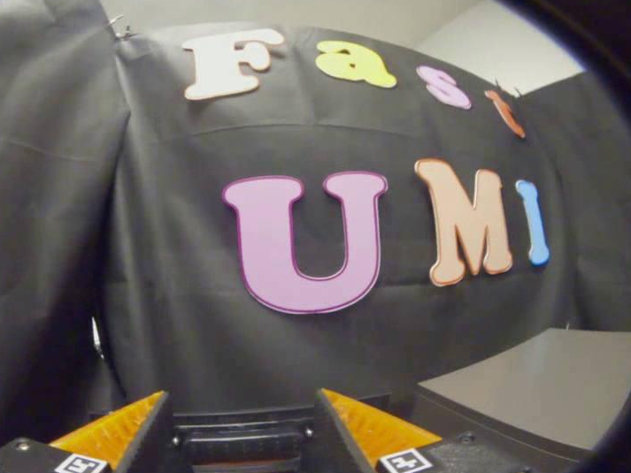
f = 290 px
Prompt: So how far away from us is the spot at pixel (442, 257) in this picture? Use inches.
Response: 21.7 inches.

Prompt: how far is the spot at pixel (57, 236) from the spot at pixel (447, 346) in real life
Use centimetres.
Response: 73.5 centimetres.

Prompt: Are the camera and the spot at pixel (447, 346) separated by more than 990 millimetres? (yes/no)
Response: No.

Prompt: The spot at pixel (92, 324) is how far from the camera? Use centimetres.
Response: 33.9 centimetres.

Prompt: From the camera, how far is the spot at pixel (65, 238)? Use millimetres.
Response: 260 millimetres.

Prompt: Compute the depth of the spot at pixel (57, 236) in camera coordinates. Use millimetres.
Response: 245 millimetres.

